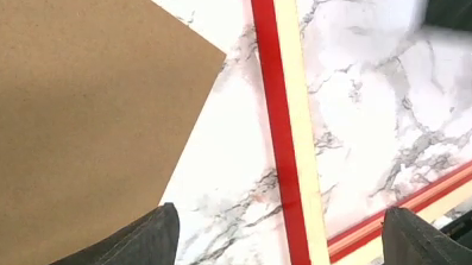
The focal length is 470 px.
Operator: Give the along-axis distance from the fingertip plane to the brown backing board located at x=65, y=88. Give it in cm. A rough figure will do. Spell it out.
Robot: seven centimetres
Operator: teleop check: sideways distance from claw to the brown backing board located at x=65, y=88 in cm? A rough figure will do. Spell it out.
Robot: nine centimetres to the left
